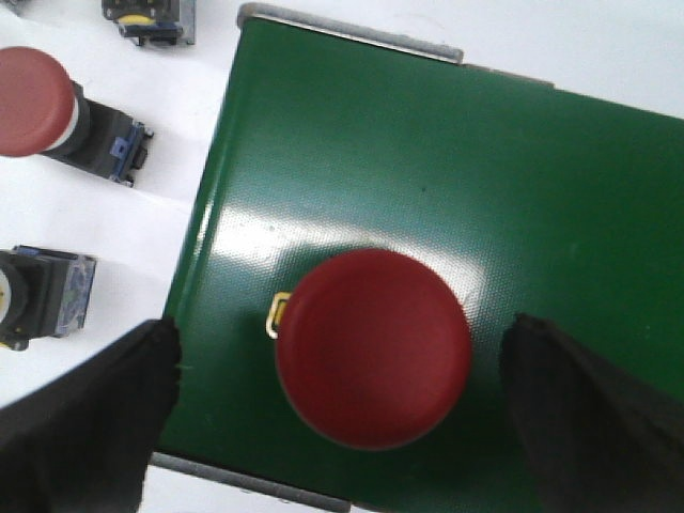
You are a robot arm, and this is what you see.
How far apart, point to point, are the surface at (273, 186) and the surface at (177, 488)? 15.6cm
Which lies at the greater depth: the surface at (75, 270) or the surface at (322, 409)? the surface at (75, 270)
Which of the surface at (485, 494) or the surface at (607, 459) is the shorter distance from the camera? the surface at (607, 459)
